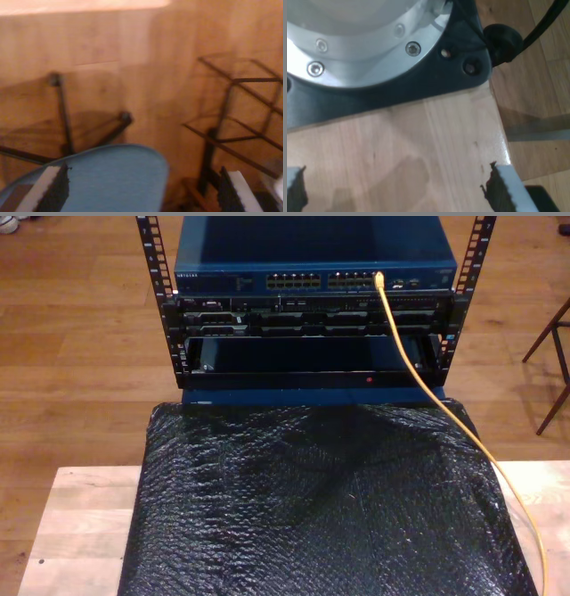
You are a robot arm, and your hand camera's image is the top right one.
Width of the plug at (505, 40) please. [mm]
20 millimeters
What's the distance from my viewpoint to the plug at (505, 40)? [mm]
192 millimeters
